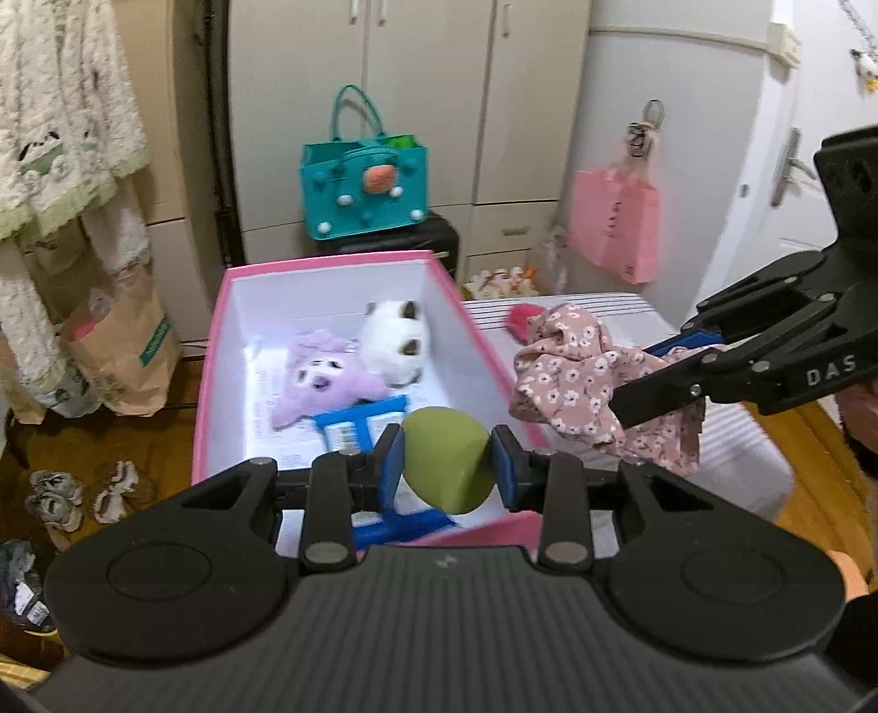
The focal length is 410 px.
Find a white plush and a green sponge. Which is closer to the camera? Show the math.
White plush: pixel (394, 330), depth ≈ 37.5 cm
Green sponge: pixel (449, 474), depth ≈ 14.0 cm
Depths: 14.0 < 37.5
Closer: green sponge
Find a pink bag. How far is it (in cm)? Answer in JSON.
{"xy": [614, 216], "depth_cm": 104.0}
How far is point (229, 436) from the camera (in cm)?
27.4
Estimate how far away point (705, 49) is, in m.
0.65
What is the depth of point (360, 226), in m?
0.94
